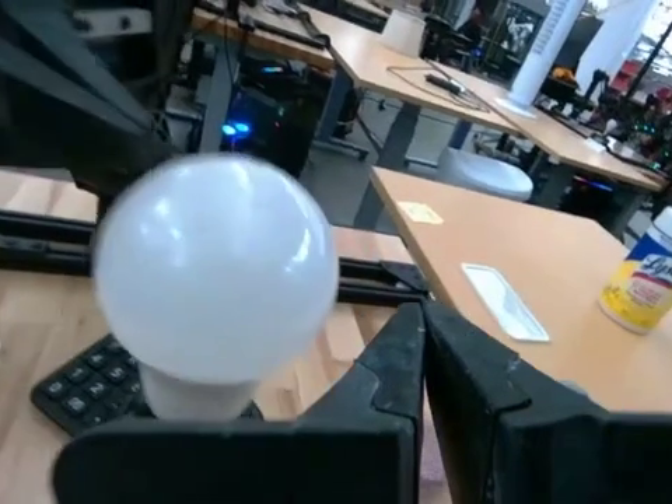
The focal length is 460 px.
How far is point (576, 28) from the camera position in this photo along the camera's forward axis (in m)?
3.233

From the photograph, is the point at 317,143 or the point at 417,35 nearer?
the point at 417,35

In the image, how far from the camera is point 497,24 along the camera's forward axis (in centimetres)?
406.2

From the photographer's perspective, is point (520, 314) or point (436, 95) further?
point (436, 95)

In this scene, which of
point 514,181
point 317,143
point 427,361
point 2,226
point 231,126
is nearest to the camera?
point 427,361

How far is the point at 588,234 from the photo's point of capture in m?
1.149

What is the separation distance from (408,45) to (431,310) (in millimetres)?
2773

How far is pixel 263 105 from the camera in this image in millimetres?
2291

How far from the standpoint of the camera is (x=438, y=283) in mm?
700

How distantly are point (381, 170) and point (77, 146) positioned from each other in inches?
37.09

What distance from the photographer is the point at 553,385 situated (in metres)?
0.063

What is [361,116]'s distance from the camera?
3645mm

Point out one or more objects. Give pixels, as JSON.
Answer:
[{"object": "lightbulb", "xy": [213, 266]}]

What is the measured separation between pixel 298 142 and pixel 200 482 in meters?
2.591

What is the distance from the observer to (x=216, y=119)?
6.915ft

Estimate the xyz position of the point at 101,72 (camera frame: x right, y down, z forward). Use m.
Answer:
(-0.066, -0.051, 0.133)

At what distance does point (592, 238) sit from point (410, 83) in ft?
3.569

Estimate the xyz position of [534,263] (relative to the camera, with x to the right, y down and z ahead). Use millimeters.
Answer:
(395, 24, 871)
